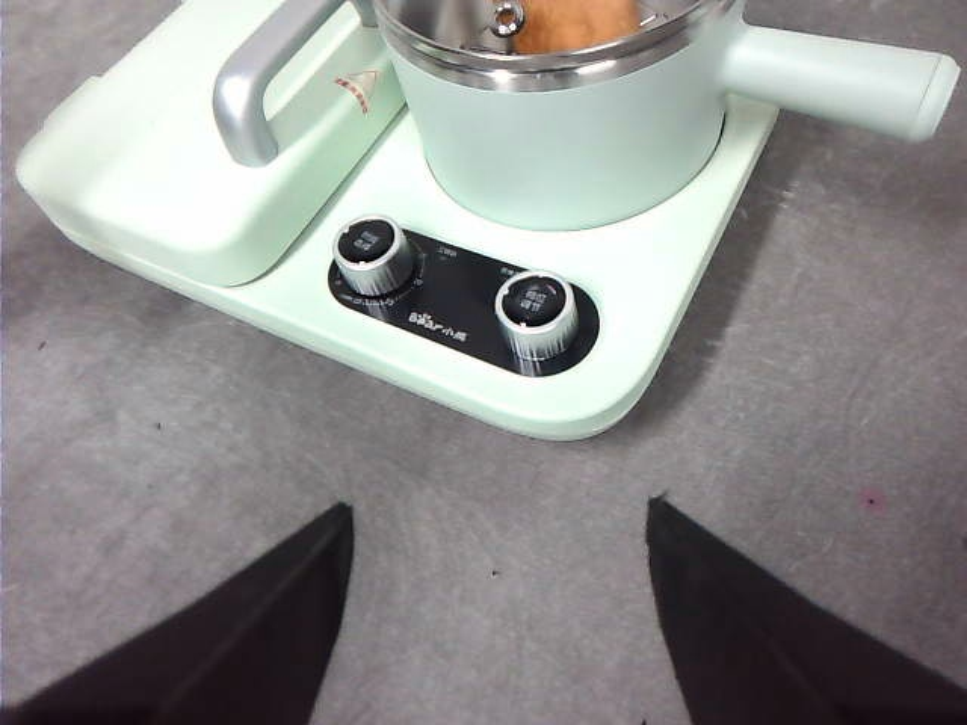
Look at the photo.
1. In the camera's view, which way would the orange-brown potato need to slide to line up with the pot handle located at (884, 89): left or right?
right
2. If you had to point to where the pot handle isn't, would you point left or right of centre?
left
